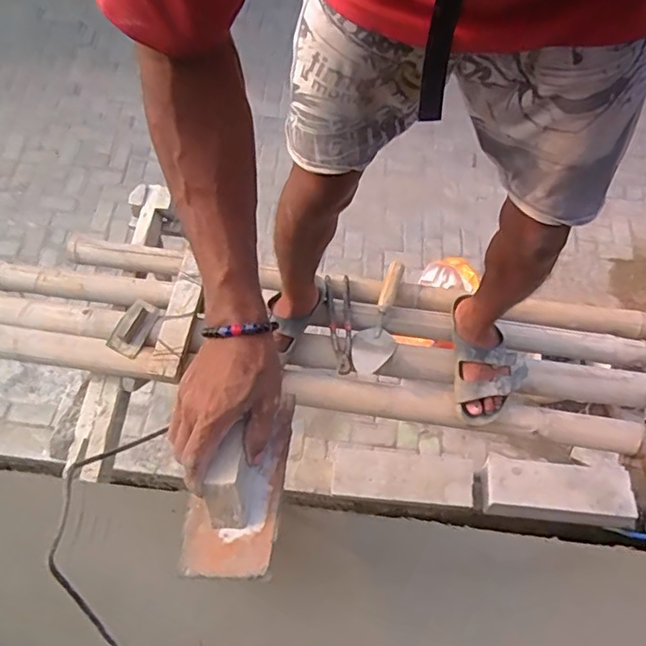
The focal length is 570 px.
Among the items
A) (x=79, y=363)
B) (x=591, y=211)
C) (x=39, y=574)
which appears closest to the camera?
(x=39, y=574)

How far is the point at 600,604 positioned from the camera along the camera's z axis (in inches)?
24.33

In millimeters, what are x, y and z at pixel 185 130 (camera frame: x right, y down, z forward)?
(-102, -142, 421)

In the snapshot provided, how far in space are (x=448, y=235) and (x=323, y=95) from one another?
2.37 meters

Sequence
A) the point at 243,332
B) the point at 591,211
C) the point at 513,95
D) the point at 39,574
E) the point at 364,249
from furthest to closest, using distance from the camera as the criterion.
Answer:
1. the point at 364,249
2. the point at 591,211
3. the point at 513,95
4. the point at 39,574
5. the point at 243,332

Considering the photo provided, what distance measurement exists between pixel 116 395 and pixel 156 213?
437 mm

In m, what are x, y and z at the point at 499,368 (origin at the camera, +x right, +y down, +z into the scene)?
(0.332, 0.086, 1.070)

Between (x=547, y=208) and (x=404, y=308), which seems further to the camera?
(x=404, y=308)

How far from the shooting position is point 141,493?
0.54m

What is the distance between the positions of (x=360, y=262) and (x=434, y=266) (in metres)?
0.46

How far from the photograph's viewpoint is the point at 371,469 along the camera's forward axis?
228.4 centimetres

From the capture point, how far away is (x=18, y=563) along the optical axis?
529 millimetres

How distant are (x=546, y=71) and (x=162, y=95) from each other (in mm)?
378

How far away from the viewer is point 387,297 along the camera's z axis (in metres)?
1.14

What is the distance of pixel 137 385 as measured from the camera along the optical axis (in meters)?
1.16

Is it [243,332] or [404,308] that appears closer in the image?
[243,332]

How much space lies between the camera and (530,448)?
2419mm

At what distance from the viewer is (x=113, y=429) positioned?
1129 mm

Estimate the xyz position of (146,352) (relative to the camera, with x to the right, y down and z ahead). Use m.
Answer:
(-0.347, 0.058, 1.121)

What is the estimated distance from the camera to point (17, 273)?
1154mm

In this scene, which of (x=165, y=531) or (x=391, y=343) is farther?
(x=391, y=343)

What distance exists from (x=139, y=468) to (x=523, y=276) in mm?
1999

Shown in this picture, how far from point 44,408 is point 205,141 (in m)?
2.30
